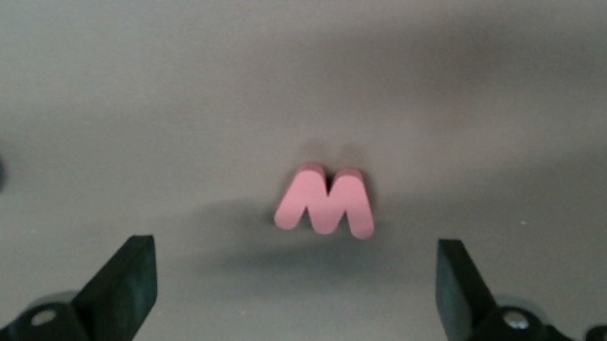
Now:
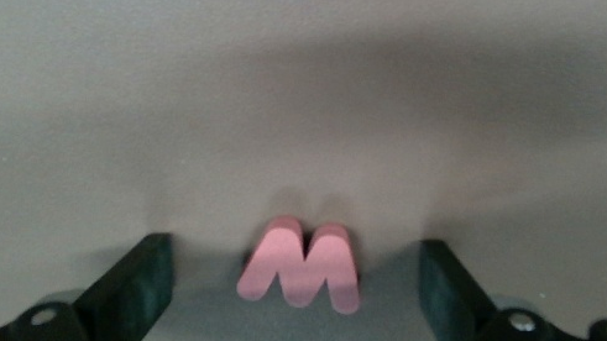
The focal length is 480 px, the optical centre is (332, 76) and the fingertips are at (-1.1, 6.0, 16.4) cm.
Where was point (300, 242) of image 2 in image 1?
[323, 182]
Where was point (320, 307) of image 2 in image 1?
[342, 232]
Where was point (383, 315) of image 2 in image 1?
[395, 241]
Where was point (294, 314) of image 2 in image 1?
[321, 241]
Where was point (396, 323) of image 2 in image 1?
[405, 247]
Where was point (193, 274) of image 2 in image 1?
[239, 209]
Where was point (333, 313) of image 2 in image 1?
[352, 238]
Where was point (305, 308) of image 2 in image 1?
[330, 234]
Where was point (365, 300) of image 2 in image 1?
[378, 228]
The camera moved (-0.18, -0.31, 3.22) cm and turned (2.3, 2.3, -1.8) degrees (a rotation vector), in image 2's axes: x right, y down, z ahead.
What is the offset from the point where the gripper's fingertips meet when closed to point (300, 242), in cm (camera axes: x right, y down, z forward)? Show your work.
In image 1: (323, 182)
Lens distortion: small
Corrected for the turn = (323, 182) rotated by (-2.3, -2.3, 1.8) degrees = (300, 202)
Shift in y = 202 − 242 = -40 px
Pixels from centre = 202 − 76 = 126 px
Depth = (focal length × move down − pixels from centre × move ahead) / shift = (480 × (-0.31) − 126 × 3.22) / (-40) = (-148.8 − 405.72) / (-40) = -554.52 / (-40) = 13.9 cm
Right of the camera = (x − centre x) × depth / focal length = (300 − 332) × 13.9 / 480 = -0.9 cm
Down from the camera = (y − centre y) × depth / focal length = (242 − 76) × 13.9 / 480 = 4.8 cm
Offset = (right, down, depth) − fingertips = (-0.9, 4.8, 13.9) − (-1.1, 6.0, 16.4) = (0.2, -1.2, -2.5) cm
Between the fingers? maybe
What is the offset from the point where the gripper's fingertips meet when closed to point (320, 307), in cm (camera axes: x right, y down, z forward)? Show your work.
In image 1: (342, 232)
Lens distortion: small
Corrected for the turn = (342, 232) rotated by (-2.3, -2.3, 1.8) degrees = (317, 254)
Shift in y = 254 − 307 = -53 px
Pixels from centre = 254 − 76 = 178 px
Depth = (focal length × move down − pixels from centre × move ahead) / shift = (480 × (-0.31) − 178 × 3.22) / (-53) = (-148.8 − 573.16) / (-53) = -721.96 / (-53) = 13.6 cm
Right of the camera = (x − centre x) × depth / focal length = (320 − 332) × 13.6 / 480 = -0.3 cm
Down from the camera = (y − centre y) × depth / focal length = (307 − 76) × 13.6 / 480 = 6.5 cm
Offset = (right, down, depth) − fingertips = (-0.3, 6.5, 13.6) − (-1.1, 6.0, 16.4) = (0.8, 0.5, -2.8) cm
Between the fingers? maybe
